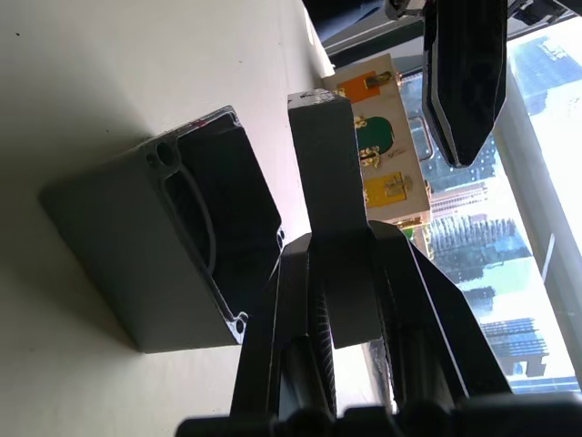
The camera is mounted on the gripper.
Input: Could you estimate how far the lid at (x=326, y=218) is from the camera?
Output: 9.0 centimeters.
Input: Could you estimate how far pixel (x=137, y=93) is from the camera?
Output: 15.4 centimeters.
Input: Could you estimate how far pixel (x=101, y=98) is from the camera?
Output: 13.3 centimeters.
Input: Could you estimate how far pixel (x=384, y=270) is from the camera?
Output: 7.3 centimeters.
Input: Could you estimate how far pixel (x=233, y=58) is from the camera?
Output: 26.3 centimeters.
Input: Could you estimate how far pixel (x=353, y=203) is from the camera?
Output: 8.8 centimeters.
